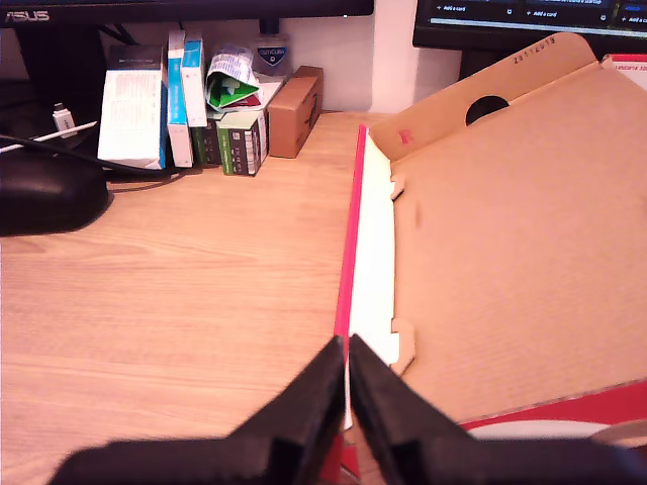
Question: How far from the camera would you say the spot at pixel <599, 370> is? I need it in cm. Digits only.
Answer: 18.7

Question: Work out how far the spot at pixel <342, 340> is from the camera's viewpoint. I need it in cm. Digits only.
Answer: 12.7

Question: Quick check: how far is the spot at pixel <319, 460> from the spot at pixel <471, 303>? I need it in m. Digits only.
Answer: 0.186

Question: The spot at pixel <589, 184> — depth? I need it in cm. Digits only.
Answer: 27.2

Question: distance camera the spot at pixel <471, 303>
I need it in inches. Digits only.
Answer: 10.1

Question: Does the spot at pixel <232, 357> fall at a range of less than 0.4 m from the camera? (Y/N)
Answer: Y

